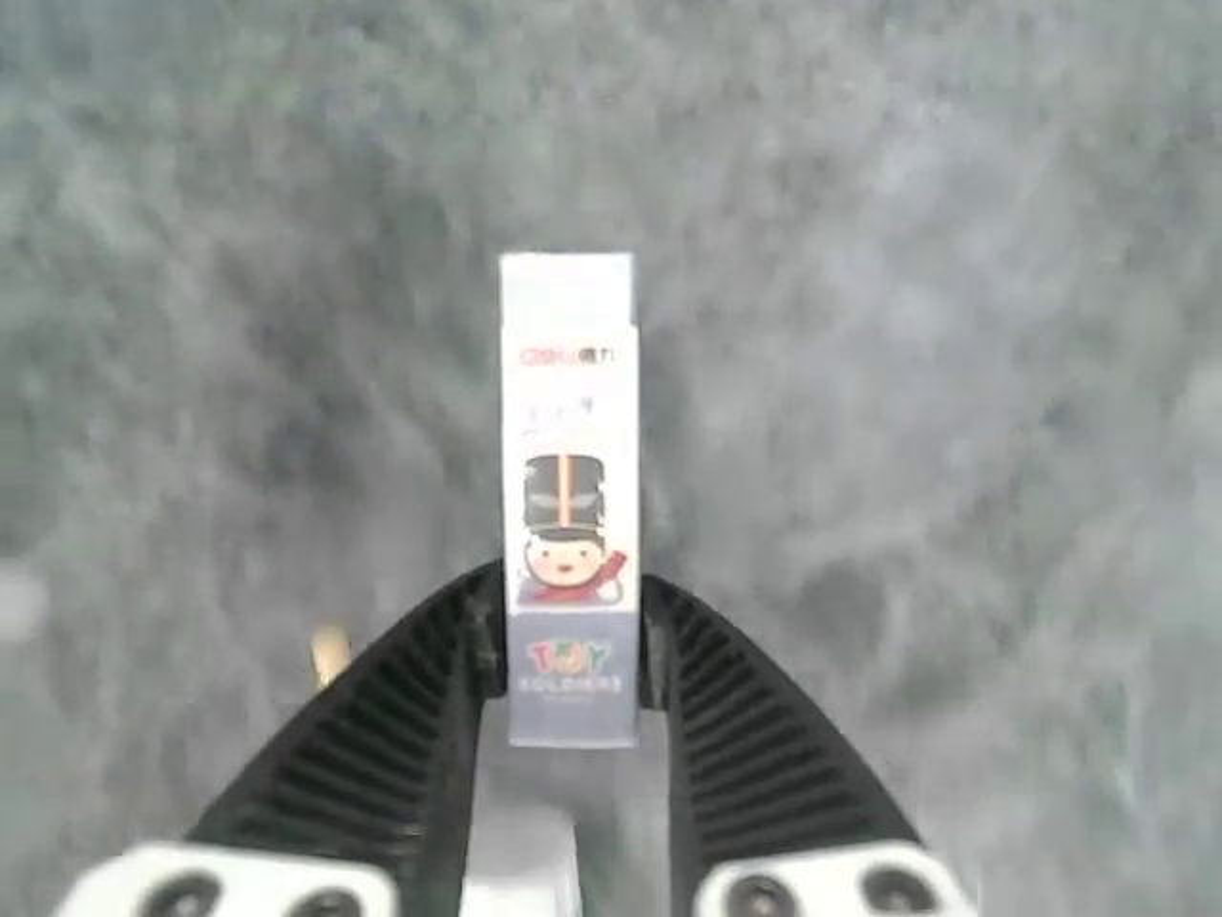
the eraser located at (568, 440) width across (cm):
1.8
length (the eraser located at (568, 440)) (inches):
2.7
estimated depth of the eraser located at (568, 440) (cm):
11.2
